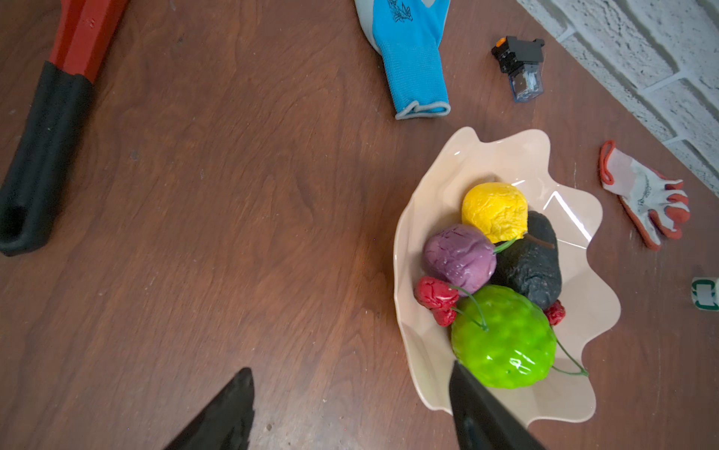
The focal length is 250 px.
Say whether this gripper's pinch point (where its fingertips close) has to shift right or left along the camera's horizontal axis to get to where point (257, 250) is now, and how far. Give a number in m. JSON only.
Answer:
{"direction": "left", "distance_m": 0.076}

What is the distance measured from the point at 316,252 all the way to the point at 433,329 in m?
0.124

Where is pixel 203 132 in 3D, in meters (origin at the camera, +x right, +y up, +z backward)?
(-0.117, 0.072, -0.197)

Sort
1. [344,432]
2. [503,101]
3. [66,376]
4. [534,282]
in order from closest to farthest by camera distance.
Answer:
[66,376], [344,432], [534,282], [503,101]

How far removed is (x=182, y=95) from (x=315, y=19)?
0.461 feet

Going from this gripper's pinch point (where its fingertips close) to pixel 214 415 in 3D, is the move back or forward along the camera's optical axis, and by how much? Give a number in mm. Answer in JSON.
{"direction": "back", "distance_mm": 24}

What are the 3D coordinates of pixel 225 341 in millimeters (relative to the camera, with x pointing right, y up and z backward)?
(-95, -76, -188)

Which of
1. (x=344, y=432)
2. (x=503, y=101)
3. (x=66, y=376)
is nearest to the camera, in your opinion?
(x=66, y=376)

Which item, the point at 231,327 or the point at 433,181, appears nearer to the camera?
the point at 231,327

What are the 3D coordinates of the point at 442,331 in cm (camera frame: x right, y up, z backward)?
(8.2, -8.7, -23.6)

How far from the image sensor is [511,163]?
253mm

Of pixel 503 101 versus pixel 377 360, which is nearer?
pixel 377 360

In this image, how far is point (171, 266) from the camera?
181mm

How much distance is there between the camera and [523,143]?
0.790 feet

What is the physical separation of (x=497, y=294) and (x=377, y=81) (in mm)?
220

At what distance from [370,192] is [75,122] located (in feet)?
0.694

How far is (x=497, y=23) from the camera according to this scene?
0.344 metres

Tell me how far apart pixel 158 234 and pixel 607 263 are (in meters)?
0.556

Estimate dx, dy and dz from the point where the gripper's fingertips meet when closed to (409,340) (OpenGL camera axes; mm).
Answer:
(41, -22, -87)

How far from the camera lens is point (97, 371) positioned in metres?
0.161

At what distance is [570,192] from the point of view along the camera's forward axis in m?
0.269

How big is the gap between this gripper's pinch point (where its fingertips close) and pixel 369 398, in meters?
0.155

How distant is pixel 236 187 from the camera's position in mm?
201

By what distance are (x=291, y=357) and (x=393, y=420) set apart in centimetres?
11.0

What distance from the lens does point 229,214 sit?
0.648 ft

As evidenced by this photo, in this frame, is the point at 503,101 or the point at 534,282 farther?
the point at 503,101

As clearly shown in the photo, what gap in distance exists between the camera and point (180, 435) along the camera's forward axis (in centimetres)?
6.5
